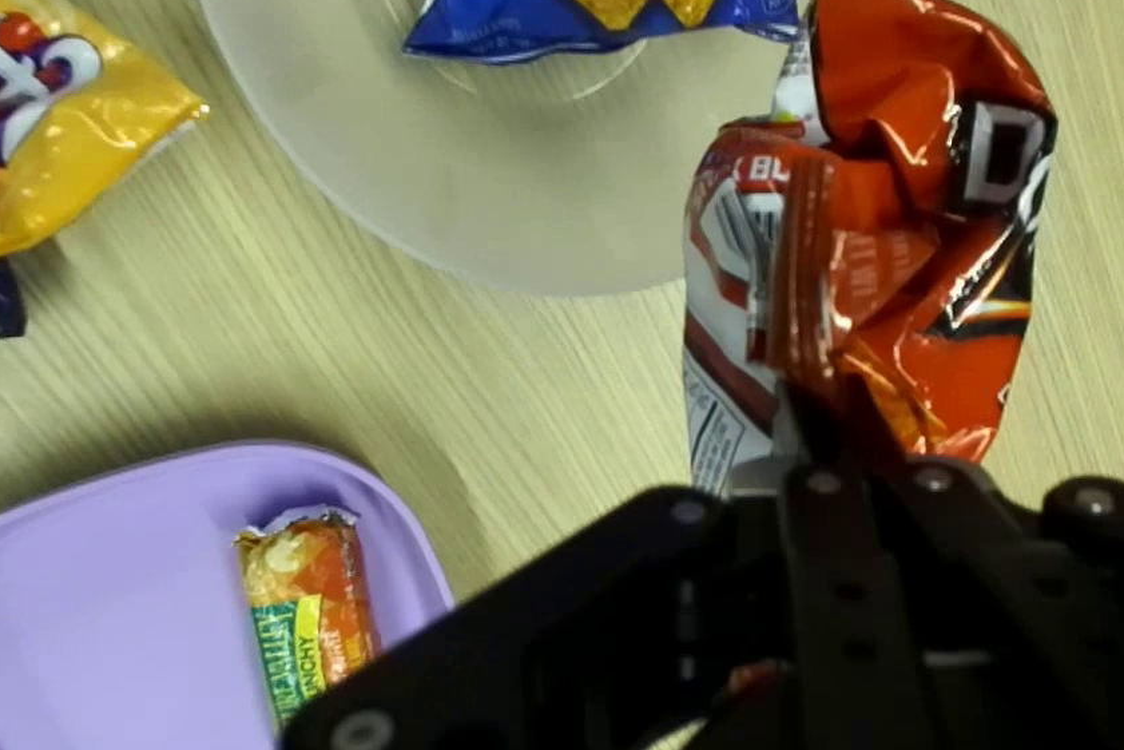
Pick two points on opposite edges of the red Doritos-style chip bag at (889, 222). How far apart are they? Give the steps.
Real size ≈ 5.8 cm
Endpoints: (690, 194), (1033, 243)
Apparent size = sqrt((1033 - 690)^2 + (243 - 194)^2) = 346 px
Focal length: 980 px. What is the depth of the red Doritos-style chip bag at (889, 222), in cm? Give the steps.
Distance from the camera = focal length * real size / apparent size = 980 * 5.8 / 346 = 16.4 cm
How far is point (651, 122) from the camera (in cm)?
36.3
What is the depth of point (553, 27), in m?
0.301
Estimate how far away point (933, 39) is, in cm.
16.2
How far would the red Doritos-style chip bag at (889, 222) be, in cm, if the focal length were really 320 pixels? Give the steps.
Distance from the camera = focal length * real size / apparent size = 320 * 5.8 / 346 = 5.4 cm
